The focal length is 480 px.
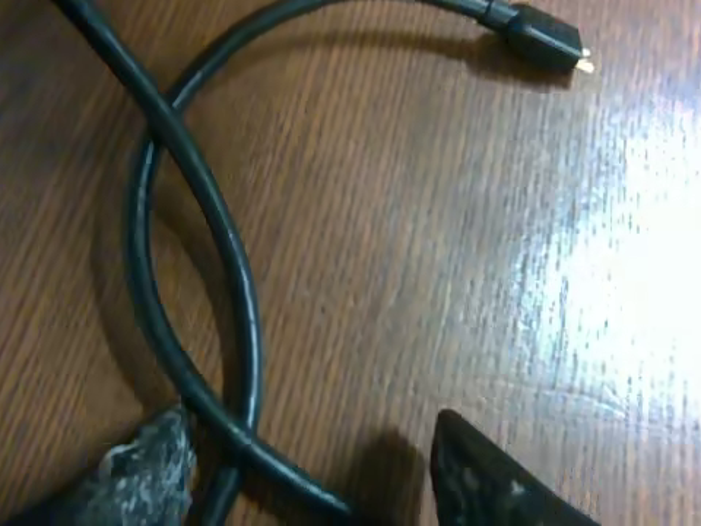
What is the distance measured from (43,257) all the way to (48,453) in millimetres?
44

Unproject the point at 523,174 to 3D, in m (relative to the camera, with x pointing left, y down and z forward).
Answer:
(-0.046, -0.024, 0.130)

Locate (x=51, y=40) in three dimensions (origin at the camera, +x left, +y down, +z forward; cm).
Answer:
(8.2, -6.2, 12.5)

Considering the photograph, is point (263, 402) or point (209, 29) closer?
point (263, 402)

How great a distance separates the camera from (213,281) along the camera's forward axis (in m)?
0.111

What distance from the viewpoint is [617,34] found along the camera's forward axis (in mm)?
149

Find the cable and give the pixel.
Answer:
(237, 292)

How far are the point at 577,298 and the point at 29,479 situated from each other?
131 mm

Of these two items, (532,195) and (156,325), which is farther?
(532,195)

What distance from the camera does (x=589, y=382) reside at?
114 mm

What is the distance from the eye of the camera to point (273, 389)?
4.14 inches

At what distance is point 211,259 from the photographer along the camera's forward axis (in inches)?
4.41

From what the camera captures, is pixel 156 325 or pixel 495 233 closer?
pixel 156 325

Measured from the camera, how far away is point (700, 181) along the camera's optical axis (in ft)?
0.446

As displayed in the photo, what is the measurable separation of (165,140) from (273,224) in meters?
0.033

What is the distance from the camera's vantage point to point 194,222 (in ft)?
0.375

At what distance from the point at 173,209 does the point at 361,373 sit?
0.198 ft

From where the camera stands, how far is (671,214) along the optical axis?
5.18 inches
